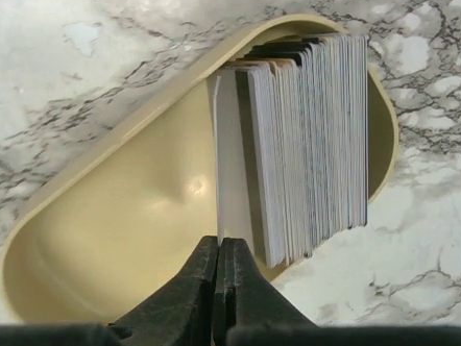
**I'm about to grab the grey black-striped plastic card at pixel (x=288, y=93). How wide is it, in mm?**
It's about 67 mm across.

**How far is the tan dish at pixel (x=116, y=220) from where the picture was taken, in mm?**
The depth is 232 mm.

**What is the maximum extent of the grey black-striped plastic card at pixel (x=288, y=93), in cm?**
I'd put the grey black-striped plastic card at pixel (x=288, y=93) at 9.8 cm.

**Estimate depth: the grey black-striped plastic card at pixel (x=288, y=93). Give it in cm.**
About 18.3 cm from the camera.

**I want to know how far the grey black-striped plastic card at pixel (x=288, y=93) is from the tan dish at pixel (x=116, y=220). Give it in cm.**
About 11.1 cm, straight-line.

